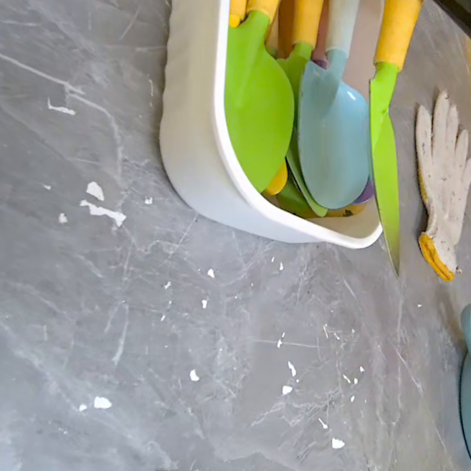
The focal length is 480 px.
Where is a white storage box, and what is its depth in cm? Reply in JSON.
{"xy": [208, 181], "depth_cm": 23.9}
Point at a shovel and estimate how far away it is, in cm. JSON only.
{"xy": [332, 109], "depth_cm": 32.6}
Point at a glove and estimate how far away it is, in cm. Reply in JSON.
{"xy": [443, 145], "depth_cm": 59.7}
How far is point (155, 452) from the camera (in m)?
0.244
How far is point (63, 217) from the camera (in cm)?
22.3
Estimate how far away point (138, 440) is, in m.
0.237
